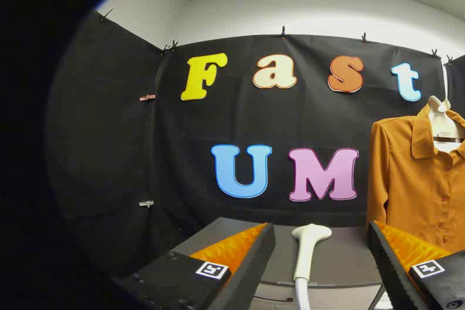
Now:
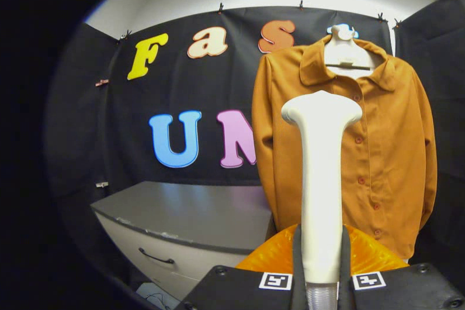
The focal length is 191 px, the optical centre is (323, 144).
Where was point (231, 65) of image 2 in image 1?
[301, 101]
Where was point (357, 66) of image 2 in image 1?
[447, 138]
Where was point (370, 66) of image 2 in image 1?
[456, 137]
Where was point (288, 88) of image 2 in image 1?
[403, 162]
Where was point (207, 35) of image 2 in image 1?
[273, 64]
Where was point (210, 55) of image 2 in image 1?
[279, 87]
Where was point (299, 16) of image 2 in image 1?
[365, 52]
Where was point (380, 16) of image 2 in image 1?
[434, 52]
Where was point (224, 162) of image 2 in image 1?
[293, 196]
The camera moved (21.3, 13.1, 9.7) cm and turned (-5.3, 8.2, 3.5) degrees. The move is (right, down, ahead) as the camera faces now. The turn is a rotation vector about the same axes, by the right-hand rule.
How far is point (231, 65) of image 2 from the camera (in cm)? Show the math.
In image 1: (301, 101)
Lens distortion: too large to triangulate
Depth ≈ 83.6 cm
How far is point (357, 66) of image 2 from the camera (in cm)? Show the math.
In image 1: (447, 138)
Lens distortion: too large to triangulate
Depth ≈ 41.7 cm
